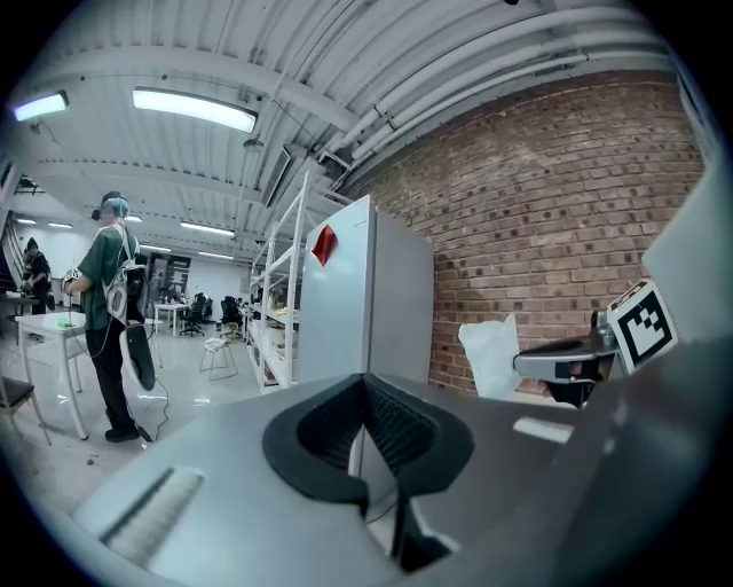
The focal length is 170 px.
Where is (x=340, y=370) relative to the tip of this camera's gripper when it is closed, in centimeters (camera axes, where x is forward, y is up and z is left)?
(47.5, -22.8, 9.5)

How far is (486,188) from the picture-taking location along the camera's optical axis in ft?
2.530

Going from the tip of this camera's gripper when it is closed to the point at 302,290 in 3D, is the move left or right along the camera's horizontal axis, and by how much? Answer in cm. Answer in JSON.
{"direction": "left", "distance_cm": 33.0}

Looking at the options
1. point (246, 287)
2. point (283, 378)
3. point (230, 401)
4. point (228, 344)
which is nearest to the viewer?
point (283, 378)

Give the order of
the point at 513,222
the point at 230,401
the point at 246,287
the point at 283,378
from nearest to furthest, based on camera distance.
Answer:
the point at 513,222, the point at 283,378, the point at 230,401, the point at 246,287

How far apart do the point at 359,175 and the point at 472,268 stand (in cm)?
163.7

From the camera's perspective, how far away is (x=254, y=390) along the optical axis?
5.581 feet

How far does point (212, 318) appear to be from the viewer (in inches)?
147.14

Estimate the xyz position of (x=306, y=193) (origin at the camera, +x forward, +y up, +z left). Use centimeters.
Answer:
(97.2, 62.9, 36.9)

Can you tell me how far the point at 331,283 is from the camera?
67.3cm

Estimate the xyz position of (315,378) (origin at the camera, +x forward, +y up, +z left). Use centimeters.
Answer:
(70.3, -38.2, 21.8)

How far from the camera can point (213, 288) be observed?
376.1 cm

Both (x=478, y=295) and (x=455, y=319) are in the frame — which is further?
(x=455, y=319)

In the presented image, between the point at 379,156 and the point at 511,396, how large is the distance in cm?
205.4

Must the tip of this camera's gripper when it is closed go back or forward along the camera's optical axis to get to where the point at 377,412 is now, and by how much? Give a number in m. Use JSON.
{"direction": "back", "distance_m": 0.021}

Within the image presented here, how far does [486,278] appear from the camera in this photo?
771 mm

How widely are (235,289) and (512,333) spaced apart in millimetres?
5478

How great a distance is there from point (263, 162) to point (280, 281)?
1660 millimetres

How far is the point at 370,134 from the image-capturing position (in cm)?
129.8

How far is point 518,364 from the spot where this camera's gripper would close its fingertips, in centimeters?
20.0

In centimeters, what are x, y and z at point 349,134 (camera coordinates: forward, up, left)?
(114.3, 132.1, 12.5)

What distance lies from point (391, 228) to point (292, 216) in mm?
1095

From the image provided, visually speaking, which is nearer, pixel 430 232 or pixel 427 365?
pixel 427 365

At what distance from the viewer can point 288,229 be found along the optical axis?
164.3 cm

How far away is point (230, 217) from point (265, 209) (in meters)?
1.002

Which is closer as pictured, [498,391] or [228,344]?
[498,391]

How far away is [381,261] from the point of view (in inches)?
24.04
